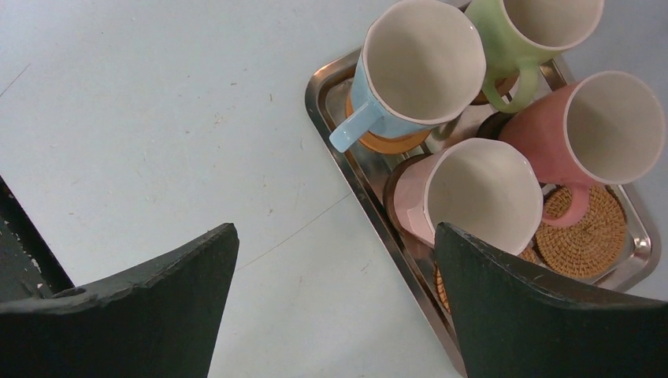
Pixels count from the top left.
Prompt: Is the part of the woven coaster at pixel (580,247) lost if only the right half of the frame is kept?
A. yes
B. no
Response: B.

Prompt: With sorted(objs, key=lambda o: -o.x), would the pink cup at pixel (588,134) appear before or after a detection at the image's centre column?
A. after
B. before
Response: B.

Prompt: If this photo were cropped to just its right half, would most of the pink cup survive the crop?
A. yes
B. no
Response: A.

